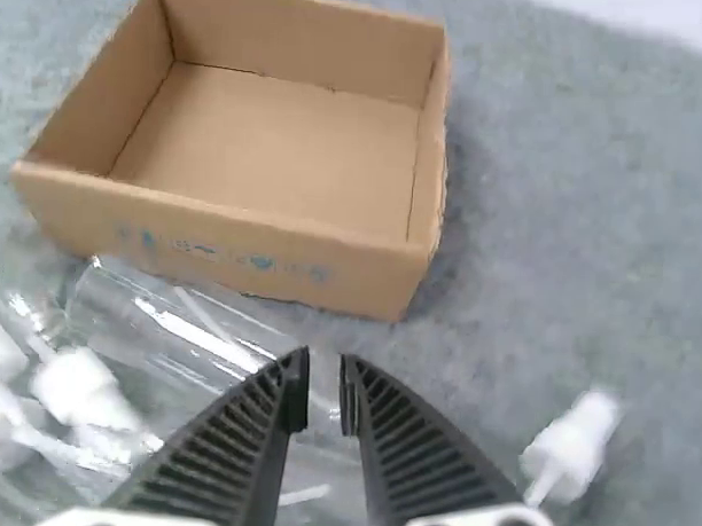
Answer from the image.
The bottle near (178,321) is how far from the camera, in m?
0.224 metres.
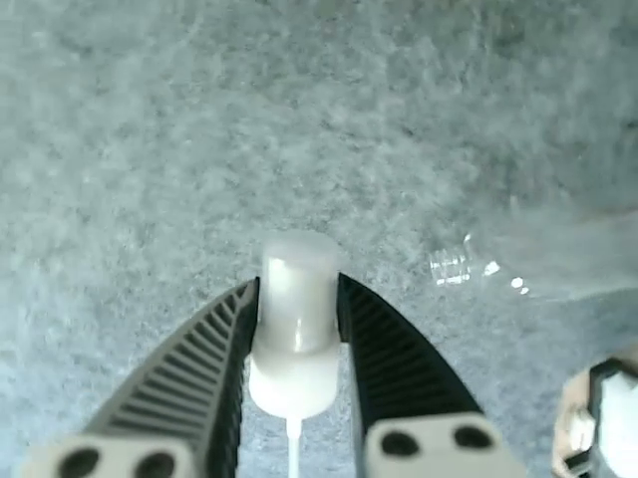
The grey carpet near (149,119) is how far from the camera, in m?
0.225 metres.
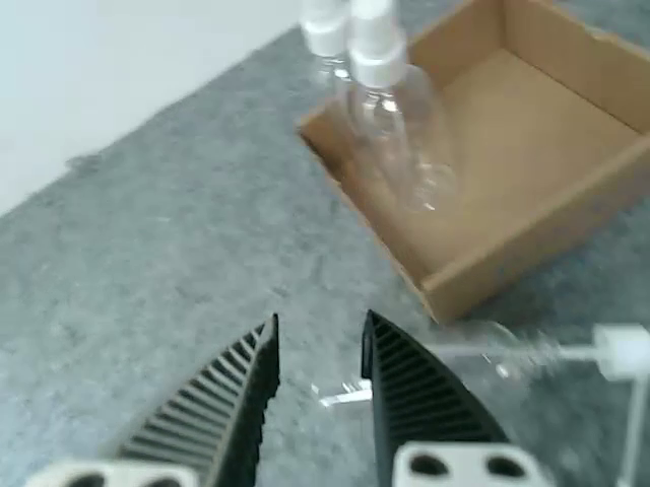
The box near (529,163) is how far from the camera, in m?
0.283 metres.
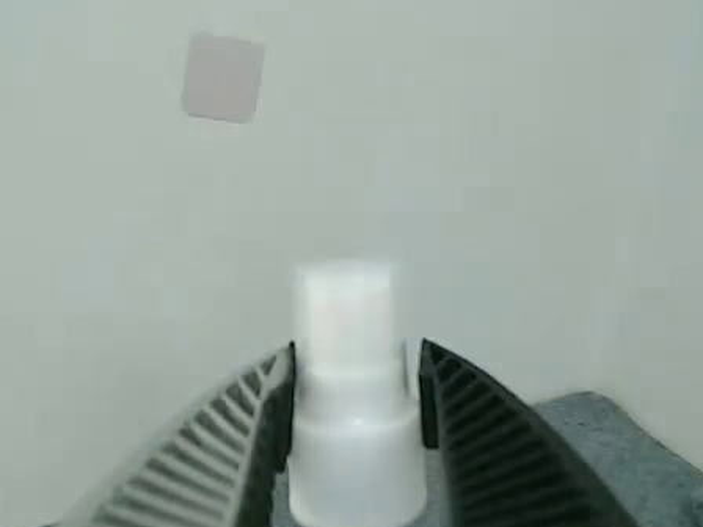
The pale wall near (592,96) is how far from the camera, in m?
0.723 metres.
